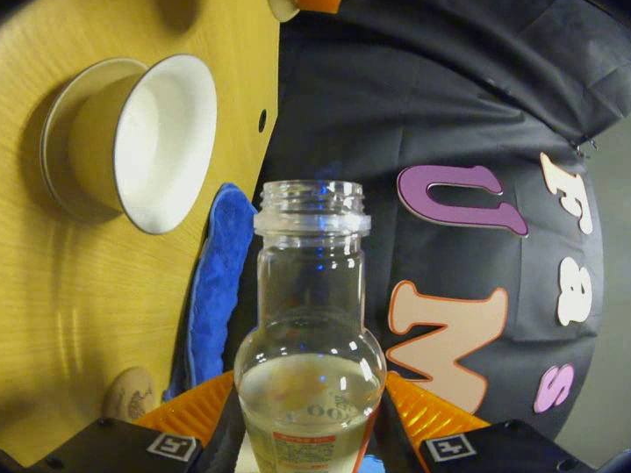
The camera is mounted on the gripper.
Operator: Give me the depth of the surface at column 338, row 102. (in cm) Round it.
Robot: The surface at column 338, row 102 sits about 72 cm away.
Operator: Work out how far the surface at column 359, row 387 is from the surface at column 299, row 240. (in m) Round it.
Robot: About 0.07 m apart.
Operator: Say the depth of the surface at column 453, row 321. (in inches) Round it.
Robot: It's 22 in away.
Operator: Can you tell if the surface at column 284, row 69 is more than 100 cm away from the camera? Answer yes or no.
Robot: No.
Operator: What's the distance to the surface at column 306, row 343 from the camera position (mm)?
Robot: I'd say 93 mm.
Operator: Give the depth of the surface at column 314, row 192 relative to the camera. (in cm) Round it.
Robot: Around 9 cm.
